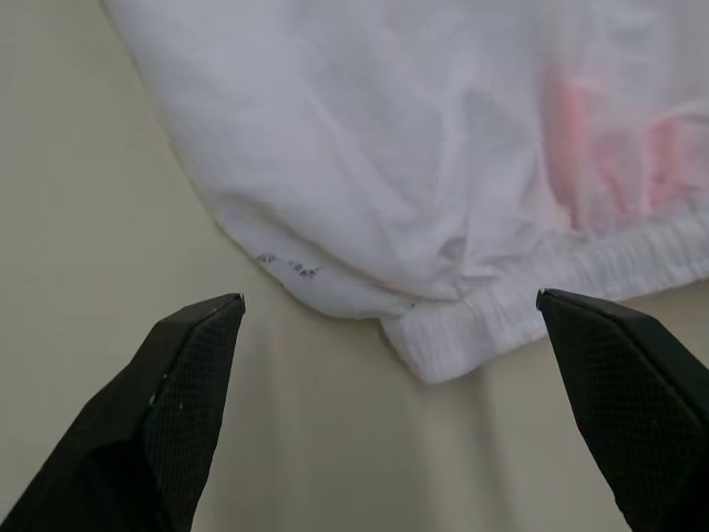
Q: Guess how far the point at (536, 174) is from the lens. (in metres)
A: It's 0.161 m away.
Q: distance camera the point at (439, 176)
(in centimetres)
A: Close to 14.2 cm.
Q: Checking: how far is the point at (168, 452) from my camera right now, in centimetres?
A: Roughly 6.3 cm from the viewpoint.
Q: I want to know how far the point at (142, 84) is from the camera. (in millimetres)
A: Its depth is about 141 mm.
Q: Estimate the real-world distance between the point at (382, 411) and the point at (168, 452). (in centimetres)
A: Just about 9.5 cm.
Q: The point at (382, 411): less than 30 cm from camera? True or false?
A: True.
